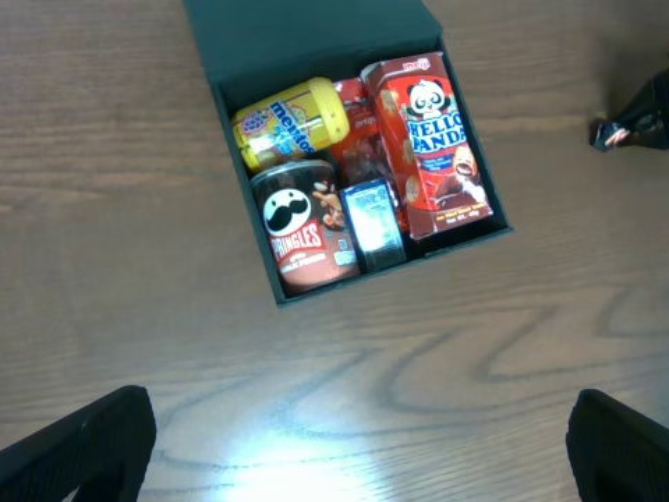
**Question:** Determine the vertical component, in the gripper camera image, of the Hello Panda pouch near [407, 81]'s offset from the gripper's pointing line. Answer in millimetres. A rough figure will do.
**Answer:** 36 up

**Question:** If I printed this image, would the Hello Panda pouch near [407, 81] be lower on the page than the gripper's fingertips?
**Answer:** Nope

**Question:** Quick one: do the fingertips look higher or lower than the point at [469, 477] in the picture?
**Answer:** Higher

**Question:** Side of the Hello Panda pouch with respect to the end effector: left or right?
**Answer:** right

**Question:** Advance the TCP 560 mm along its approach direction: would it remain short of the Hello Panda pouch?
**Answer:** Nope

